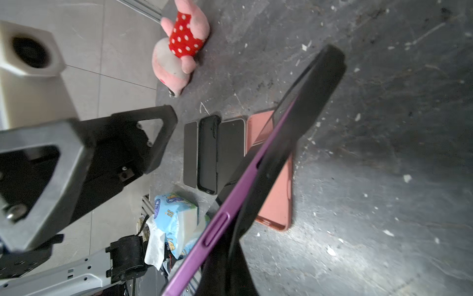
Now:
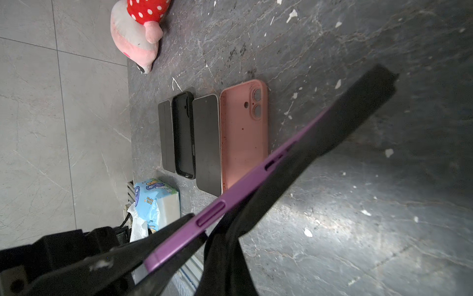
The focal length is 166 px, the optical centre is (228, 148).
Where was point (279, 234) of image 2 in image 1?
[301, 252]
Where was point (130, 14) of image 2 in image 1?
[171, 49]
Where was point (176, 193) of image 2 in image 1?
[195, 208]
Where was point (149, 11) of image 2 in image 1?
[187, 48]
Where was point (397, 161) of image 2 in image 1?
[416, 186]
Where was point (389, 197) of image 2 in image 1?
[410, 219]
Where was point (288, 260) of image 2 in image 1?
[310, 280]
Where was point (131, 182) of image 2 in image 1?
[146, 196]
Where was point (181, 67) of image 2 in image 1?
[210, 94]
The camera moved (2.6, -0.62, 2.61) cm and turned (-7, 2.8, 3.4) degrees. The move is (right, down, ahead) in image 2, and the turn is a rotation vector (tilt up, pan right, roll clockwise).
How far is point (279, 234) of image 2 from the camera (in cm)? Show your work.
Match in image 1: (301, 252)
Lens distortion: small, but non-square pixels can throw off triangulation
Depth by eye ≈ 19.5 cm
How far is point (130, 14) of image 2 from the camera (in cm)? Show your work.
Match in image 1: (171, 49)
Lens distortion: small, but non-square pixels can throw off triangulation
Depth by eye ≈ 31.7 cm
